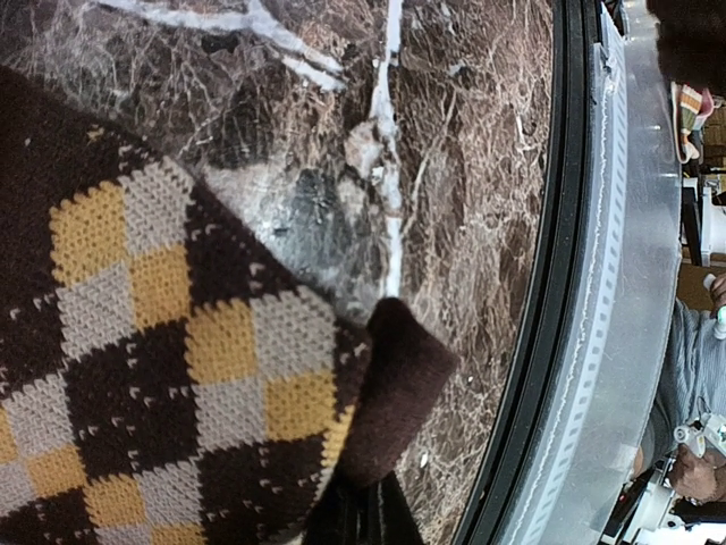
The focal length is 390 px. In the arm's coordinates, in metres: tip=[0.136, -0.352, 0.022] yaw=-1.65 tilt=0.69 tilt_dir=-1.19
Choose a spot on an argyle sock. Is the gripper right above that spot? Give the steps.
Argyle sock: at (169, 374)
Going straight down, the gripper lands at: (336, 459)
Gap right in the picture ≈ -0.044 m
Gap up in the picture ≈ 0.043 m
Picture right, in the arm's axes = (cos(yaw), sin(yaw)) = (cos(-1.65), sin(-1.65)) = (-0.079, -0.997)
Picture up, in the arm's axes = (-sin(yaw), cos(yaw)) = (0.997, -0.079)
Move = gap right * picture right + gap up * picture up = -0.044 * (-0.079, -0.997) + 0.043 * (0.997, -0.079) = (0.046, 0.040) m
Target = tip + move = (0.136, -0.352) + (0.046, 0.040) = (0.182, -0.312) m
Distance to move = sqrt(0.046^2 + 0.040^2) = 0.061 m
Lined up (within 0.02 m)? 0.061 >= 0.02, so no
